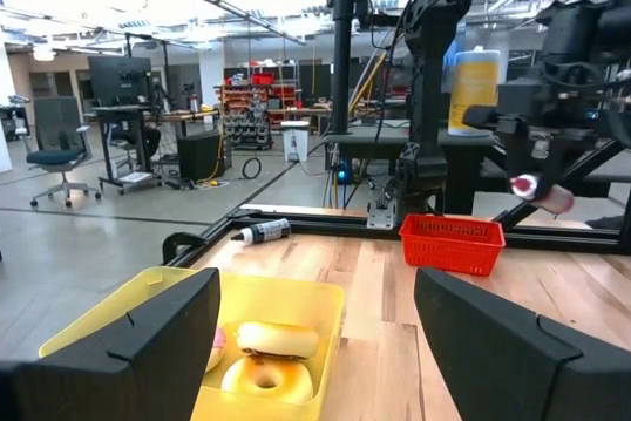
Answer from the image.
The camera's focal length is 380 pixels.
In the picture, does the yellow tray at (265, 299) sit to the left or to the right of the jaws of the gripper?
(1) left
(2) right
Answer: (1) left
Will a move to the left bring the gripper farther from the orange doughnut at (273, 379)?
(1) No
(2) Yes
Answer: (1) No
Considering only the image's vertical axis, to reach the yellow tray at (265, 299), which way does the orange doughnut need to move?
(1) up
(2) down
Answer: (1) up
